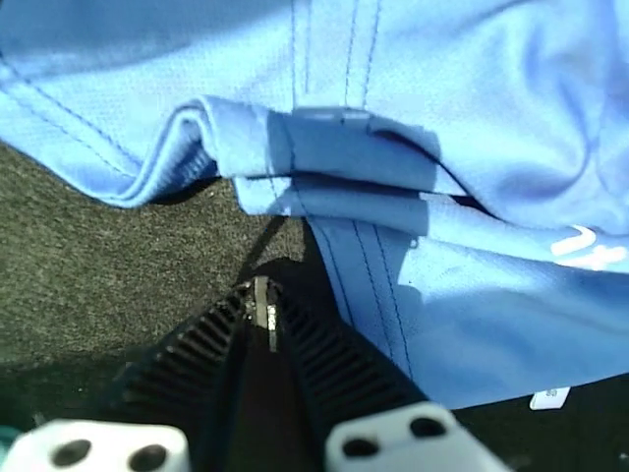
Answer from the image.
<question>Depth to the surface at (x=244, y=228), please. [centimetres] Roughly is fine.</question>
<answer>15 centimetres</answer>
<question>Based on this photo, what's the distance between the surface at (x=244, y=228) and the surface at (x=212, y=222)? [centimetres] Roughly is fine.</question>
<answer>1 centimetre</answer>
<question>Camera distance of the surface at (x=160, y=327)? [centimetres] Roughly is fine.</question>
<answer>16 centimetres</answer>
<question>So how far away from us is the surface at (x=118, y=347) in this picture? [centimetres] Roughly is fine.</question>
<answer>16 centimetres</answer>
